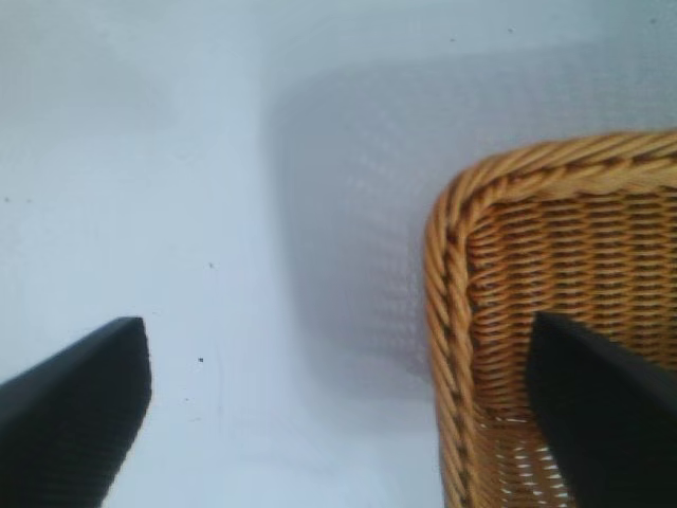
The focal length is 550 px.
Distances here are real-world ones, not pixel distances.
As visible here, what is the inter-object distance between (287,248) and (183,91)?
3.55 inches

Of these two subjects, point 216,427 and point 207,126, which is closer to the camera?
point 207,126

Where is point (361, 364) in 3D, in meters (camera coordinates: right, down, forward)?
(0.009, 0.069, 0.301)

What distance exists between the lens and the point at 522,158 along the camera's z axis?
8.57 inches

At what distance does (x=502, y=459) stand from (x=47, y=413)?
0.812 ft

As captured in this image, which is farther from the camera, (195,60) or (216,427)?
(216,427)

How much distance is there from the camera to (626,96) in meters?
0.281

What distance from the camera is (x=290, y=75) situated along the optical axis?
0.860 ft

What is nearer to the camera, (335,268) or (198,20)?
(198,20)

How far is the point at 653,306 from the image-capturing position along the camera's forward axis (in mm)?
284

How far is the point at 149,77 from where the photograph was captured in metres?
0.255

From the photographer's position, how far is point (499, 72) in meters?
0.272

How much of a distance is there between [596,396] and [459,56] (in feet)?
0.684

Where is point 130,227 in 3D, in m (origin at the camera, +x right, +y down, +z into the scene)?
(-0.106, -0.006, 0.270)

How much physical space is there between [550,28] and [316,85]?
118mm

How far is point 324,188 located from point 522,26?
0.409 feet

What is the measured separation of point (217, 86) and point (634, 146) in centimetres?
18.2

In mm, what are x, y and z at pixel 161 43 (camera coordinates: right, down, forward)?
(-85, -90, 253)

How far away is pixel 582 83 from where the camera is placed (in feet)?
0.911

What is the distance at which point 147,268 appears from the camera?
27.6 cm

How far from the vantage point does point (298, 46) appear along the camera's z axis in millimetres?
259
